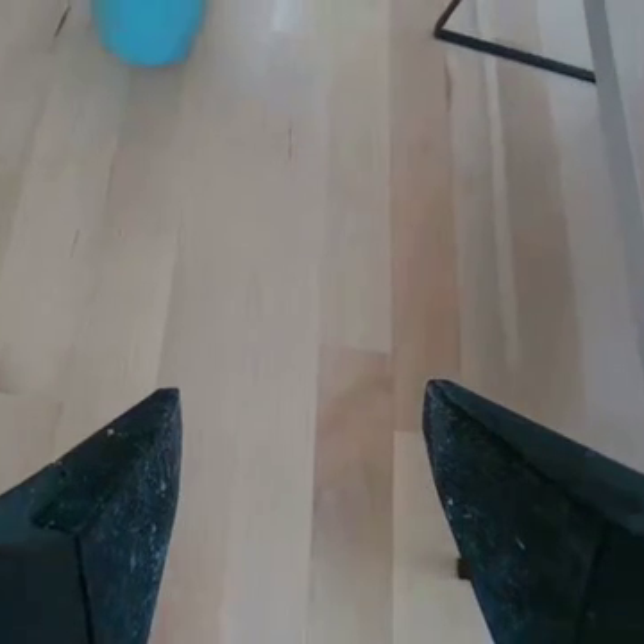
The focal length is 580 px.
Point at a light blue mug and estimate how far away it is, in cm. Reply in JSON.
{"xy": [147, 27], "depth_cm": 36.1}
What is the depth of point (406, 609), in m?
0.311
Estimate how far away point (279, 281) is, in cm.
35.9
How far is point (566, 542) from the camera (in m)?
0.064
